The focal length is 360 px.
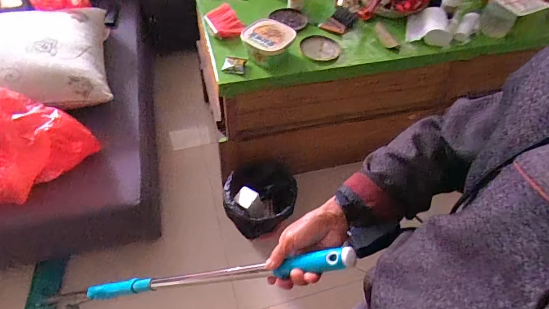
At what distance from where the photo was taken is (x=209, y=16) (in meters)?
1.213

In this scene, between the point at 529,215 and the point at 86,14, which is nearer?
the point at 529,215

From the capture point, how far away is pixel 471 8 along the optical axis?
52.26 inches

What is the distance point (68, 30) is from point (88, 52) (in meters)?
0.094

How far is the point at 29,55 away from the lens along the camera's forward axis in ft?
3.730

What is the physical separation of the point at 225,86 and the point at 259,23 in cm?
23.1

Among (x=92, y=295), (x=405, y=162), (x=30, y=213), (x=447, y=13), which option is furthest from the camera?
(x=447, y=13)

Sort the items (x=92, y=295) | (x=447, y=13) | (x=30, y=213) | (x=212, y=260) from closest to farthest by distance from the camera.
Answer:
(x=92, y=295) < (x=30, y=213) < (x=447, y=13) < (x=212, y=260)

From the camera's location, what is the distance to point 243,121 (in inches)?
49.82

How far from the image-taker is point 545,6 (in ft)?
3.933

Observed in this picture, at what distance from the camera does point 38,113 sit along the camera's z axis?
41.22 inches

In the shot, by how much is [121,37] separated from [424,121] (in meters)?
1.469

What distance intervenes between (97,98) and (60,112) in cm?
13.5

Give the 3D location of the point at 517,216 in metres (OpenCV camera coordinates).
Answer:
(0.163, 0.041, 0.241)

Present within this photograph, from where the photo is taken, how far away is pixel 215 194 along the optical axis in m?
2.004

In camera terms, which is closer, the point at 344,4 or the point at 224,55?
the point at 224,55

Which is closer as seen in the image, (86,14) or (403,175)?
(403,175)

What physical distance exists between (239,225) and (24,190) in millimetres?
646

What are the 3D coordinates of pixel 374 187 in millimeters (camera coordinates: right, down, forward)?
(132, 44, 475)

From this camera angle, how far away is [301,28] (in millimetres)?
1256

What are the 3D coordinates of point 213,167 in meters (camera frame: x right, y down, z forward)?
(-0.344, 0.074, 2.013)

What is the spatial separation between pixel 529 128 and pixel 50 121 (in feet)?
3.645

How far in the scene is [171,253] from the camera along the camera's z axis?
181.7 centimetres
